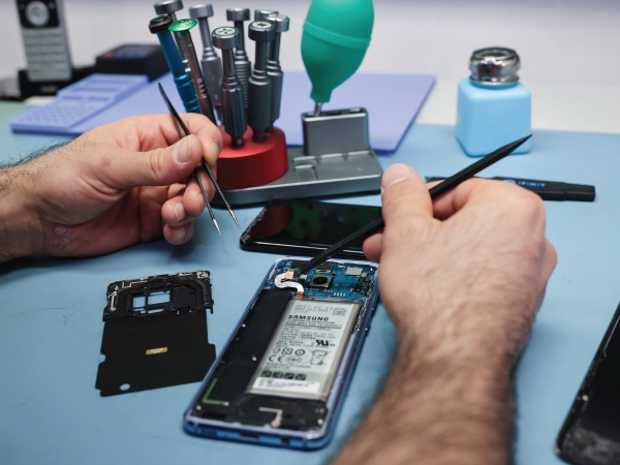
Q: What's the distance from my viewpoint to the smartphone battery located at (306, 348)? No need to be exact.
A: 41cm.
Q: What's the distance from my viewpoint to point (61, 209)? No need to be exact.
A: 51cm.
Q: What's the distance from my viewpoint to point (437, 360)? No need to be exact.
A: 37cm.
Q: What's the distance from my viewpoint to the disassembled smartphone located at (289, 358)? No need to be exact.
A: 41cm.
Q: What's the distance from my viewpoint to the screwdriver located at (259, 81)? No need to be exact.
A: 55cm.
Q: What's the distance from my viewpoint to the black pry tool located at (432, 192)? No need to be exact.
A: 45cm.
